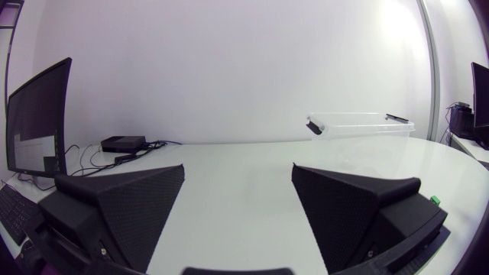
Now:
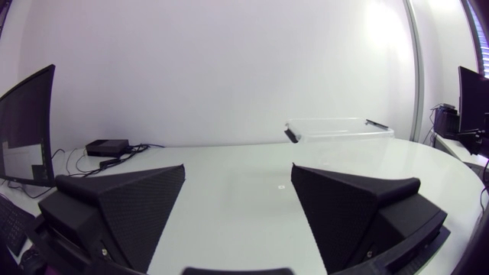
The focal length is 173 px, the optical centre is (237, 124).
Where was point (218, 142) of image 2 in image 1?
[237, 139]
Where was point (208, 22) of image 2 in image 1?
[225, 19]
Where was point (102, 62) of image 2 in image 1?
[119, 59]
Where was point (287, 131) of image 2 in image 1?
[309, 124]
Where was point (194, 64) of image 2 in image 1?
[212, 61]
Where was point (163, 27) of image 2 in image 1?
[180, 24]
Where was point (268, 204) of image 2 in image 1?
[289, 199]
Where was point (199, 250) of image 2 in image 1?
[215, 245]
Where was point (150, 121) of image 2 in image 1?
[168, 118]
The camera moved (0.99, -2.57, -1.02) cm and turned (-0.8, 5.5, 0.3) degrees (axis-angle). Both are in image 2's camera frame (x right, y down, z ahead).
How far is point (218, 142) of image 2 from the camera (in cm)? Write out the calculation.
In image 1: (237, 139)
Lens distortion: small
Corrected for the turn = (237, 139) rotated by (0.8, -5.5, -0.3) degrees = (220, 137)
Disparity in y = 137 - 142 = -5 px, too small to triangulate
Depth: about 82.5 cm
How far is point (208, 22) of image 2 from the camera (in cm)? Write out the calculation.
In image 1: (225, 19)
Lens distortion: too large to triangulate
Depth: about 67.8 cm
